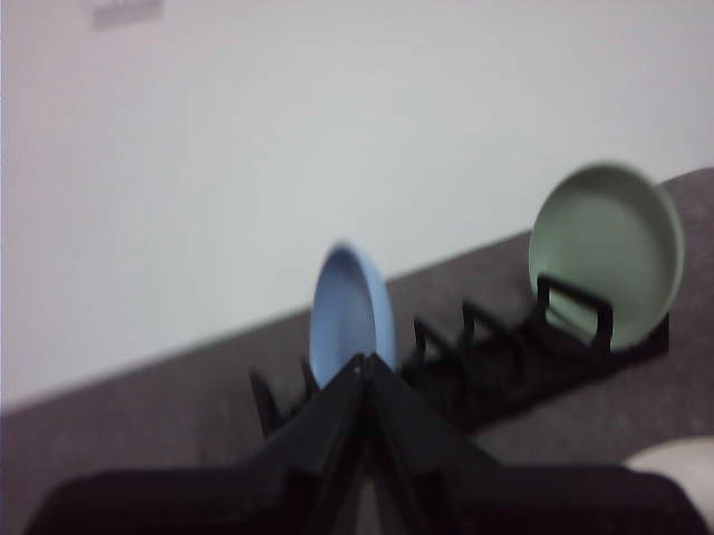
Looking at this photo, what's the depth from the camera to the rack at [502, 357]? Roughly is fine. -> Around 22 inches.
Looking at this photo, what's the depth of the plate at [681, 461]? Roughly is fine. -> Around 15 inches.
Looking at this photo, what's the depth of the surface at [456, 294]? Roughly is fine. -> Around 29 inches.
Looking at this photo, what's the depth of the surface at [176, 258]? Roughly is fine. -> Around 28 inches.
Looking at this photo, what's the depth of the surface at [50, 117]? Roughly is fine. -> Around 24 inches.
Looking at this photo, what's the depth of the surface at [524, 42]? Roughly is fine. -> Around 32 inches.
